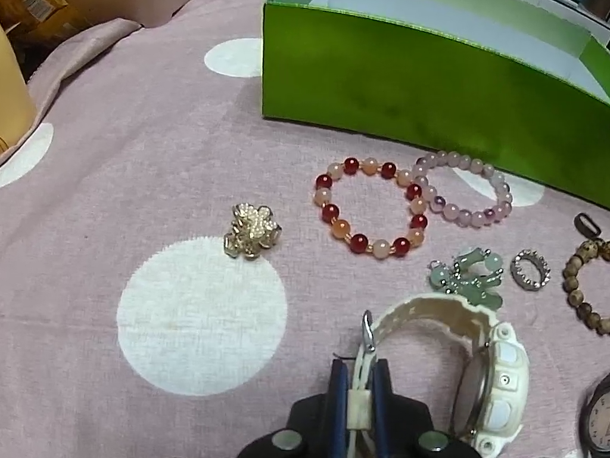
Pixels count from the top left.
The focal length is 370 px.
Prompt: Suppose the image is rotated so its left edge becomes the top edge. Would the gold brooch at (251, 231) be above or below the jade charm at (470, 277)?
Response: above

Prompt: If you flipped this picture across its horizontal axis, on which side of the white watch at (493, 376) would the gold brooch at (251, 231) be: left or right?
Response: left

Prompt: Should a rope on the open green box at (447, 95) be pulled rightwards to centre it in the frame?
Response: no

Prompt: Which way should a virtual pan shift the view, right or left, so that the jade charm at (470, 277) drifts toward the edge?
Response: left

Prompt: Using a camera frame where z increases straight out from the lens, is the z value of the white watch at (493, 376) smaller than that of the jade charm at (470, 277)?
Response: yes

